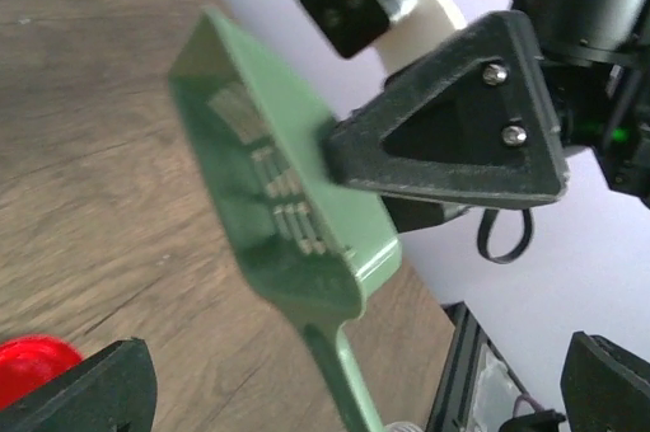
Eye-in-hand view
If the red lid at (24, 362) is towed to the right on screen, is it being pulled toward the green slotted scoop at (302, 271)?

yes

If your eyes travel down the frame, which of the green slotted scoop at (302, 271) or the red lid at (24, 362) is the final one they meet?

the red lid

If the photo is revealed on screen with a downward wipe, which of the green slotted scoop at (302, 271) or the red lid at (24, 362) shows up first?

the green slotted scoop

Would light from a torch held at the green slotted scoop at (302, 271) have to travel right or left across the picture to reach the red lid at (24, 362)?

left

